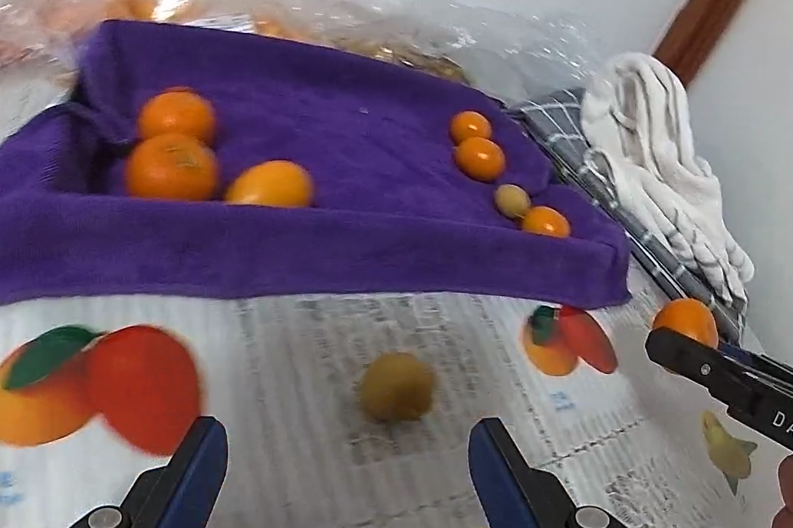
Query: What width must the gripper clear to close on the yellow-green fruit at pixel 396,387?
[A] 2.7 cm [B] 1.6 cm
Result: [A] 2.7 cm
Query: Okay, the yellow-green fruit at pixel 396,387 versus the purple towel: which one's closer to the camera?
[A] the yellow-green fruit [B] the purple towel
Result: [A] the yellow-green fruit
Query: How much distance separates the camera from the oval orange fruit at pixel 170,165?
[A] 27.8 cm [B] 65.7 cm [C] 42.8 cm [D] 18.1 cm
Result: [D] 18.1 cm
